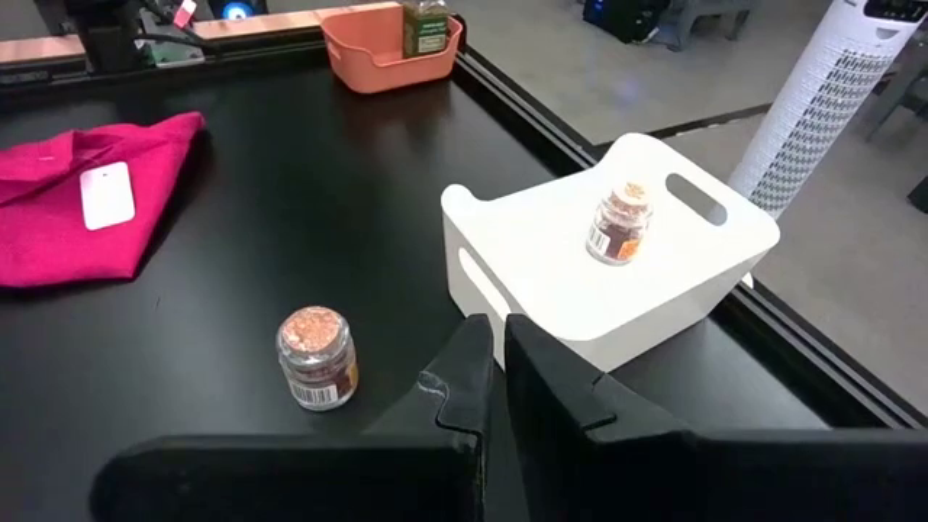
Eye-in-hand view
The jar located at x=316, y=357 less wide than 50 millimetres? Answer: Yes
